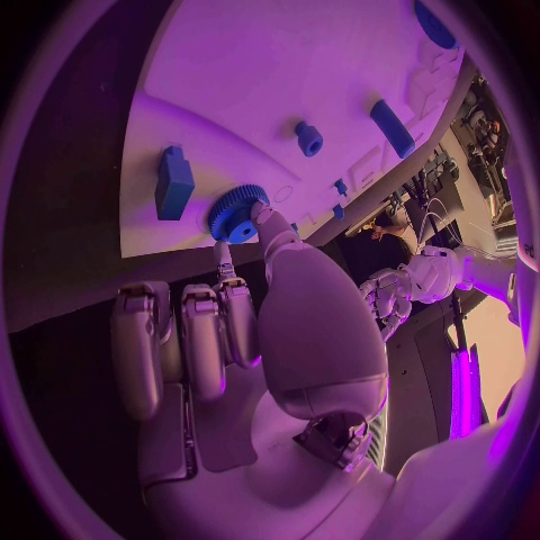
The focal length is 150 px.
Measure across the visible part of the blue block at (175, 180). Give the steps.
True size ≈ 3.0 cm
Endpoints: (169, 220), (181, 150)
Size in the image = √((181 - 169)² + (220 - 150)²) = 71 px
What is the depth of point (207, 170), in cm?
8.5
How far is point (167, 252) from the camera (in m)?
0.137
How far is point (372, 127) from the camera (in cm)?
10.4
